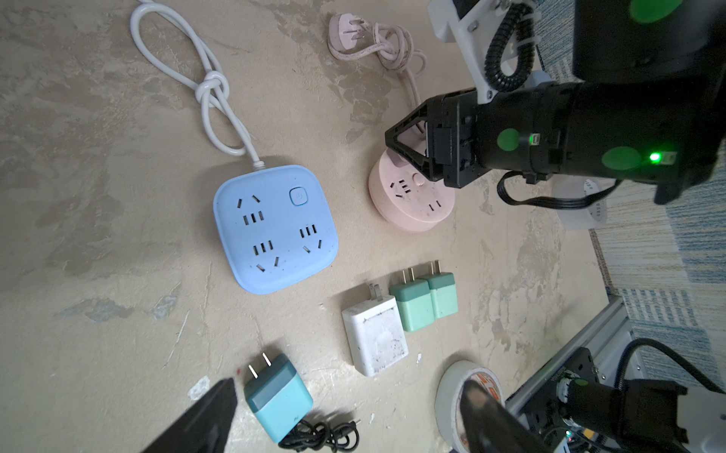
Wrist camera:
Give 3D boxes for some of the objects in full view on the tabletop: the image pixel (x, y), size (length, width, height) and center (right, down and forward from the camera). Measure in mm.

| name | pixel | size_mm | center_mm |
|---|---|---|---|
| green power adapter | [442, 286] | [57, 40, 27] | [90, 71, 319] |

